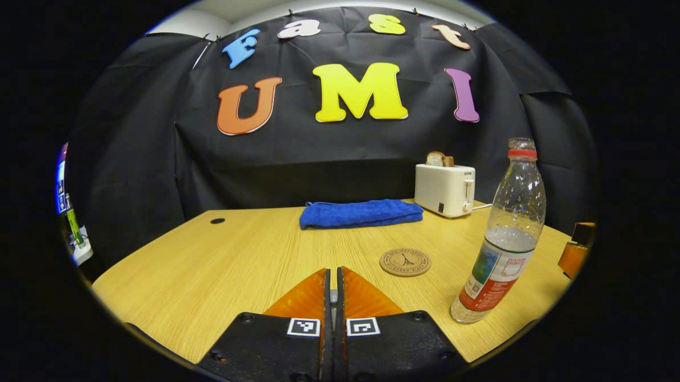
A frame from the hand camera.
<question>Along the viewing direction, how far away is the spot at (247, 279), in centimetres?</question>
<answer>22.7 cm or so.</answer>
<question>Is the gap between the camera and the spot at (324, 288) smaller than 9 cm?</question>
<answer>no</answer>
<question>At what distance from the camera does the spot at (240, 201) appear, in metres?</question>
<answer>Roughly 0.639 m from the viewpoint.</answer>
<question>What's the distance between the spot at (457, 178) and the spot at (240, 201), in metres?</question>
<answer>Estimated: 0.741 m.</answer>
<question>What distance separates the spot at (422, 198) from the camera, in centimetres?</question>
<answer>Estimated at 54.9 cm.</answer>
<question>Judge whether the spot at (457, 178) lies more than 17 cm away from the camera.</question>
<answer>yes</answer>
